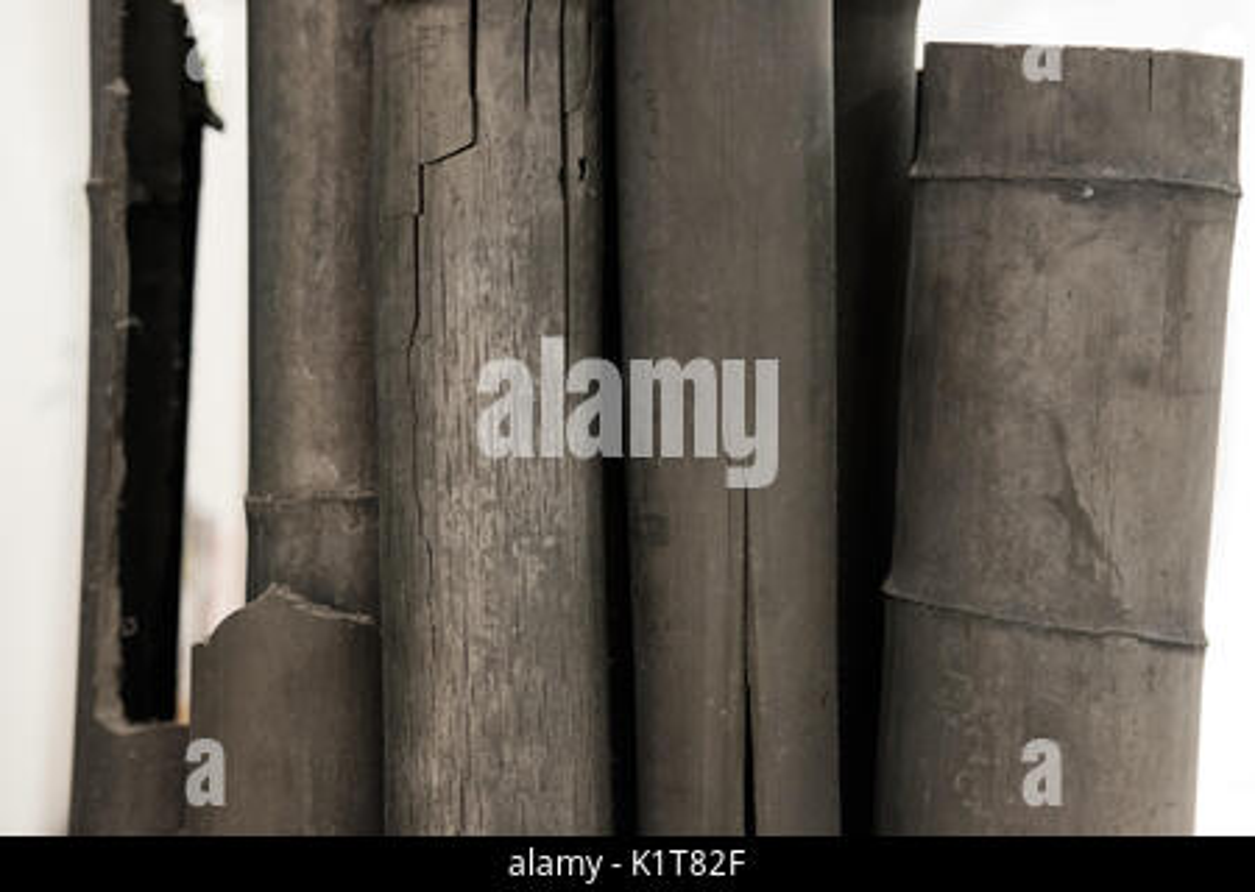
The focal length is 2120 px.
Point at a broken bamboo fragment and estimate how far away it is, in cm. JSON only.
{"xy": [1058, 441], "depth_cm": 51.3}
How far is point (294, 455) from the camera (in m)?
0.547
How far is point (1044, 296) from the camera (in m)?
0.513
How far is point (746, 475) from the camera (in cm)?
51.3
